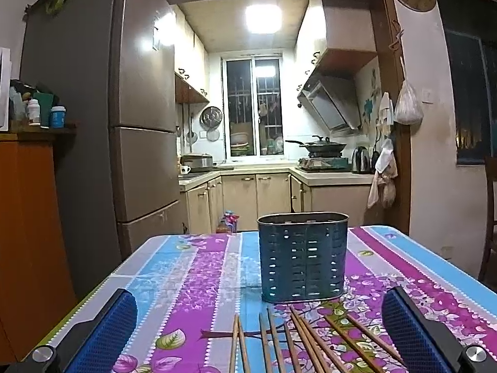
Prompt: Suppose the fridge at (99, 53) gets nudged to the right in the picture; would it end up more centred? Return JSON.
Response: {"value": "yes"}

Prompt: Which half, bottom or top, does the fridge at (99, 53) occupy after the frame is given a three-quarter turn clockwise? Return JSON.
Response: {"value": "bottom"}

